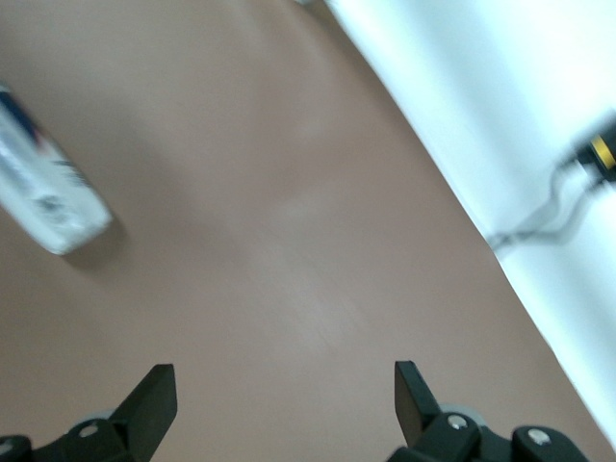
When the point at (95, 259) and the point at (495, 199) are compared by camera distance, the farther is the point at (495, 199).
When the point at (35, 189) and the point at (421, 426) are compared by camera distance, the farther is the point at (35, 189).
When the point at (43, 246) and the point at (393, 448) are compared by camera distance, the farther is the point at (393, 448).
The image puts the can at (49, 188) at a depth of 39.5 cm.
